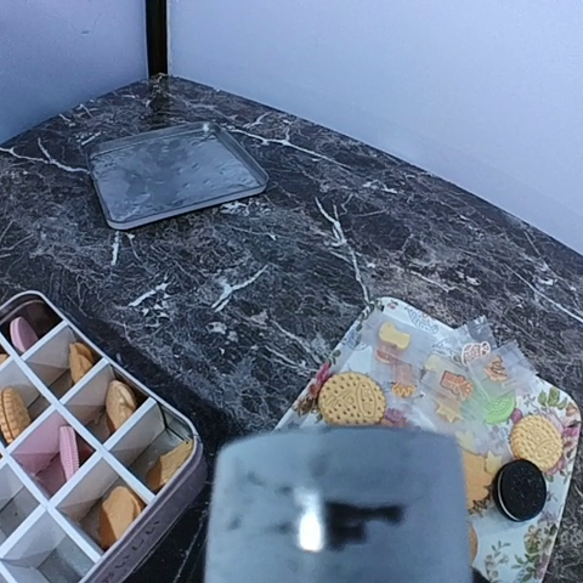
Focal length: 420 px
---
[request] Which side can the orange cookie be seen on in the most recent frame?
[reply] Left.
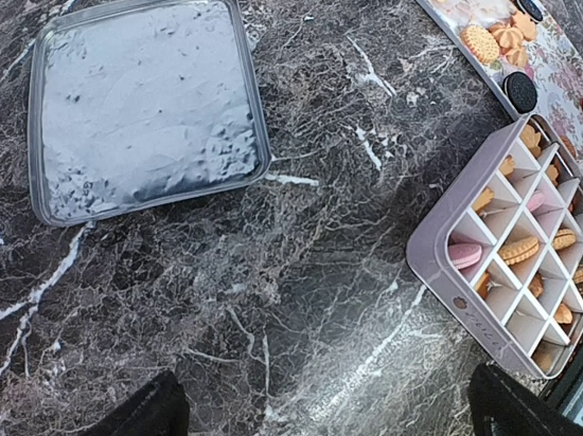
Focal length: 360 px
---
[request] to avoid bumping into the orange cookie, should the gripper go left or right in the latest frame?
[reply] Left.
